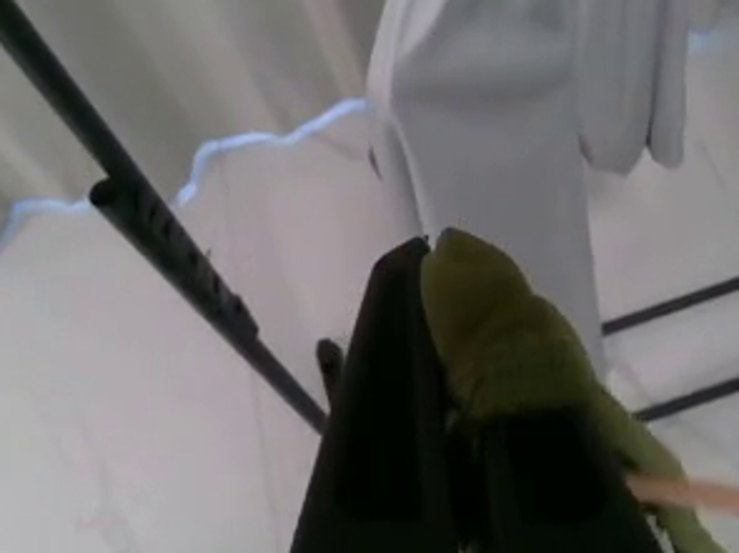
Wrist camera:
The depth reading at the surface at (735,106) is 1.4 m.
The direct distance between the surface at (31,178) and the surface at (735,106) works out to 1.3 m.
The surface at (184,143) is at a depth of 1.5 m.
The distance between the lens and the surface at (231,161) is 1.6 m.
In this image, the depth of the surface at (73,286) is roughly 1.5 m.
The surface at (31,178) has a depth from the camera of 1.5 m.
